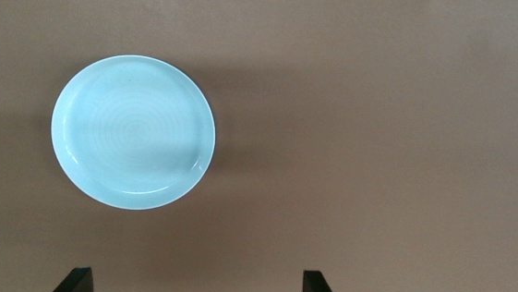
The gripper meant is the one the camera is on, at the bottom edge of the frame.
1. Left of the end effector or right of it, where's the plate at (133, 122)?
left
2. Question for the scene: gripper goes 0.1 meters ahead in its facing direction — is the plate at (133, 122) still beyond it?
yes
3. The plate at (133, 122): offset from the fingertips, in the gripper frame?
left 0.095 meters; up 0.061 meters; forward 0.269 meters
